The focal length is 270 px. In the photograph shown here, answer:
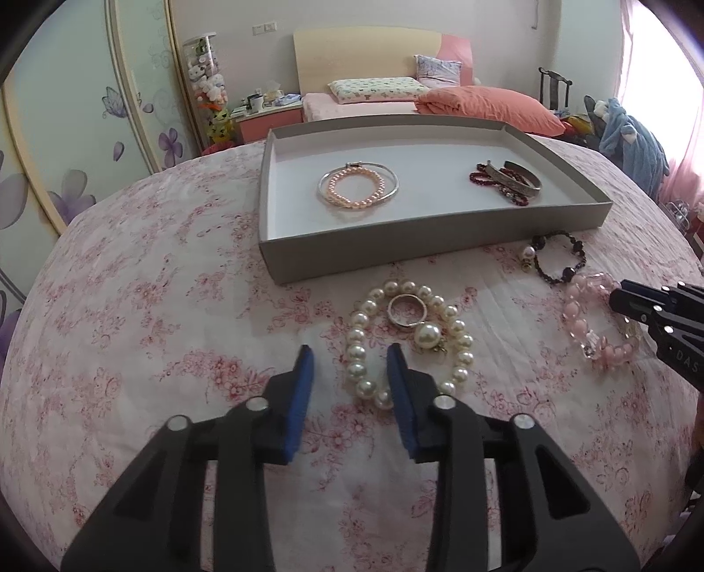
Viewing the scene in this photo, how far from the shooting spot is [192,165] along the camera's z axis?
30.3 centimetres

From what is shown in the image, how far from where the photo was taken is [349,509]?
8.3 cm

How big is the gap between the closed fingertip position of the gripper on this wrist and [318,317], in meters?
0.029

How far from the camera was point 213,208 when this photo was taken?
22.1 cm

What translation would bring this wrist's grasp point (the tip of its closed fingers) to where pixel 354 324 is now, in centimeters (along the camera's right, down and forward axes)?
(0.2, -1.6, 0.9)

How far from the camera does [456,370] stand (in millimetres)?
119

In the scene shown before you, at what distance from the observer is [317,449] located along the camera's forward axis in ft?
0.332

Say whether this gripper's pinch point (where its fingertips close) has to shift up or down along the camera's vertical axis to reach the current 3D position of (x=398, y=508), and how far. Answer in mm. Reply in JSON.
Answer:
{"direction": "down", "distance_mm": 57}

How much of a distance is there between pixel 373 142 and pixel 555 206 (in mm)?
211

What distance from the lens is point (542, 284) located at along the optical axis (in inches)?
5.91

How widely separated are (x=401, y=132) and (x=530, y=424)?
322 mm

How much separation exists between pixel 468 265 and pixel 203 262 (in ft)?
0.604

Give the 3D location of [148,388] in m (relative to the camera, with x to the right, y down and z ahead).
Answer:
(-0.117, 0.058, 0.115)

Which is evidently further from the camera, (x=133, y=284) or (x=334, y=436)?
(x=133, y=284)

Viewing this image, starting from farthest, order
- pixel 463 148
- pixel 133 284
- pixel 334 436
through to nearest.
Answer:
pixel 463 148 > pixel 133 284 > pixel 334 436

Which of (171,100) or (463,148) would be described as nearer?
(463,148)

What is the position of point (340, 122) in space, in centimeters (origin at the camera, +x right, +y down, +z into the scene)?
(-1.2, -18.8, 27.0)

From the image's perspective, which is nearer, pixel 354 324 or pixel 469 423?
pixel 469 423

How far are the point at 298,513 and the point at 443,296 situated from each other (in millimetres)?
134

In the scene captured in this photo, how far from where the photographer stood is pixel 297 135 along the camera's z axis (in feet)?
0.878

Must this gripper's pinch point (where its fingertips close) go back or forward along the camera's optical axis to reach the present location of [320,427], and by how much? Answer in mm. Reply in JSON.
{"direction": "back", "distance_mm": 23}

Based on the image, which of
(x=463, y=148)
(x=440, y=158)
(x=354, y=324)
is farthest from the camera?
(x=463, y=148)

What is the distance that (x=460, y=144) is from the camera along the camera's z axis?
0.944 ft

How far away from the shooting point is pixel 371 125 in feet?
0.908

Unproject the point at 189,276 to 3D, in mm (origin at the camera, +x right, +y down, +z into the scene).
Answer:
(-114, -7, 168)

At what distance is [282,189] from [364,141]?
12.6 centimetres
